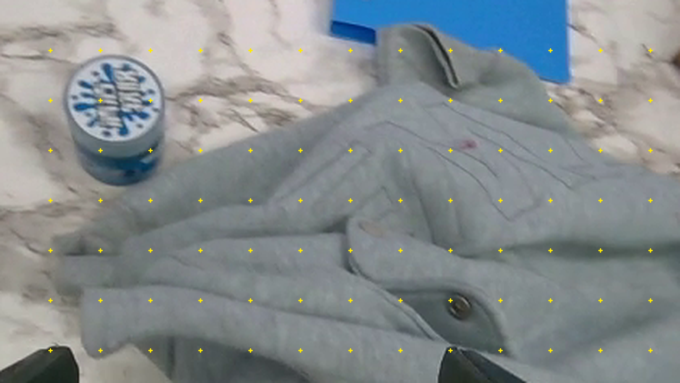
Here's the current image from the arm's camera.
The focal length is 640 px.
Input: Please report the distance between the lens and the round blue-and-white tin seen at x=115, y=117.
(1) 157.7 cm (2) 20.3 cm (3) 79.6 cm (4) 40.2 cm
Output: 4
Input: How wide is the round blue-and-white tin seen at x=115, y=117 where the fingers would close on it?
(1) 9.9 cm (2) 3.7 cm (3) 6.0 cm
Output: 3
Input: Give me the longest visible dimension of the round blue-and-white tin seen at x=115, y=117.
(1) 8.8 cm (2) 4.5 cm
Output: 1
